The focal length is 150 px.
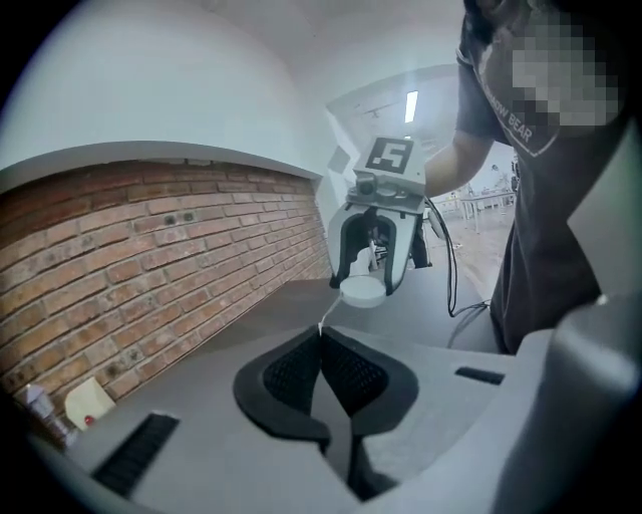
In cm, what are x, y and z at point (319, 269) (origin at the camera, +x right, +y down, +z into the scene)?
(-0.6, 11.2, 121.3)

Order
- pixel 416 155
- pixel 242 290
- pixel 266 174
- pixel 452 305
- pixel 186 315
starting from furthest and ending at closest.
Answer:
pixel 266 174, pixel 242 290, pixel 186 315, pixel 452 305, pixel 416 155

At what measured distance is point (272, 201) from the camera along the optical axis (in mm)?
872

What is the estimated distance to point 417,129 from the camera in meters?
2.824

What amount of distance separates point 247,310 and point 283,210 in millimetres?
642

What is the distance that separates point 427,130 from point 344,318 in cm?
496.7

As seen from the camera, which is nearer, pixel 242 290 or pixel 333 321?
pixel 333 321

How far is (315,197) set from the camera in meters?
1.358

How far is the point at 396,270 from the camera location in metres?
0.146

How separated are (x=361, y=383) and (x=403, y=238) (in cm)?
14.4

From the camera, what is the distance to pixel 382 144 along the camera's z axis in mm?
162

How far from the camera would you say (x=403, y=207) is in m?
0.167

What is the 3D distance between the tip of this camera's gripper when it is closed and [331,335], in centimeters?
1.8

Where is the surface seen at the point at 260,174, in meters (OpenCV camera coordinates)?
(-0.358, -0.488, 0.809)

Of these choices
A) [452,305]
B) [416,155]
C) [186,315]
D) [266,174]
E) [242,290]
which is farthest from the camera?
[266,174]

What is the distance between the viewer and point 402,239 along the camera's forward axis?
15.5 centimetres

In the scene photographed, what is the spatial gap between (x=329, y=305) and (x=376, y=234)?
0.361 metres

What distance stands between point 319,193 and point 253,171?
2.275ft

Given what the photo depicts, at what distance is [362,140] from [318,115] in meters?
2.841

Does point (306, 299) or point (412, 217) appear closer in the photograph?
point (412, 217)

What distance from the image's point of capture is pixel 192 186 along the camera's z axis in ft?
1.531

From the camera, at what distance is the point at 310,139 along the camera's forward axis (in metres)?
1.134

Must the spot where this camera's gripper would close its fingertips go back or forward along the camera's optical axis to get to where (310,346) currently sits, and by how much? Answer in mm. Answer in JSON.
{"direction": "back", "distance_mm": 19}

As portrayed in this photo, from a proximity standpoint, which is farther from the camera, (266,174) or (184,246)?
(266,174)

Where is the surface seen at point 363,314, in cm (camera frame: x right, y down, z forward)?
(12.3, 16.8, 40.6)

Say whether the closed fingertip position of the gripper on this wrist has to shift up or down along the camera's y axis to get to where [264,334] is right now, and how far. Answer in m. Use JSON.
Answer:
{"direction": "down", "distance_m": 0.193}

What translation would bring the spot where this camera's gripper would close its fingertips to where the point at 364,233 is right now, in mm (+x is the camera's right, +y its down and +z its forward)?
(56, -86, 103)
